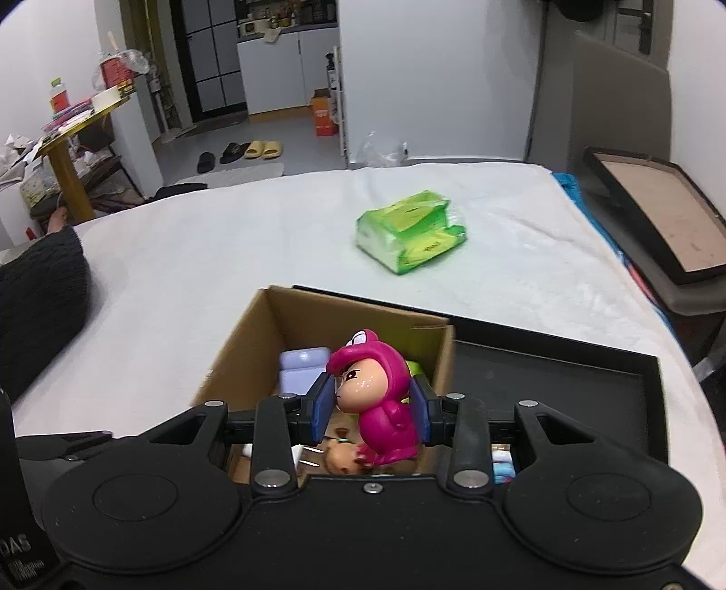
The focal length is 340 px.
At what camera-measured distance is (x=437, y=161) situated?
149.1cm

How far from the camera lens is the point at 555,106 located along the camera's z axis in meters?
1.130

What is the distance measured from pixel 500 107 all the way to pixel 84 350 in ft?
5.554

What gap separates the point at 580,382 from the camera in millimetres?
281

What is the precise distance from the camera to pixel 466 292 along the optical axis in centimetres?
38.5

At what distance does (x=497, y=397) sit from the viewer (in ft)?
0.924

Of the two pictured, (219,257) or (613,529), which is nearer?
(613,529)

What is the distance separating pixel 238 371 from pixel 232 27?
317.1cm

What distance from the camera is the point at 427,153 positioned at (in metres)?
1.467

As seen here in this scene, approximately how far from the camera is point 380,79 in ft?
3.946

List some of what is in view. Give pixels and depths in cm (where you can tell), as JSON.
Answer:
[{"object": "pink hooded figurine", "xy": [379, 404], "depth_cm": 12.5}, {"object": "framed board", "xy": [657, 213]}, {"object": "open cardboard box", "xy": [254, 335], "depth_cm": 25.1}, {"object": "green tissue pack", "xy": [410, 232], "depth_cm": 41.5}, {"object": "black tray", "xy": [567, 376], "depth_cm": 28.7}]

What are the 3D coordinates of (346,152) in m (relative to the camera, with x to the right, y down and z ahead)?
(-0.120, -0.691, 1.484)

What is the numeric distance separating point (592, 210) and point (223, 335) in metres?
0.672

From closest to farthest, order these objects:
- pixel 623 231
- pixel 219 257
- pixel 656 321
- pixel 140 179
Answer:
pixel 656 321
pixel 219 257
pixel 623 231
pixel 140 179

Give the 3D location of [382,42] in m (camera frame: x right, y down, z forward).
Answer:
(0.042, -1.041, 1.084)

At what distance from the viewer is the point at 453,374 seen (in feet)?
0.990

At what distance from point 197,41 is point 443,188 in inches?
120.34

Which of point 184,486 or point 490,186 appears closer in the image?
point 184,486
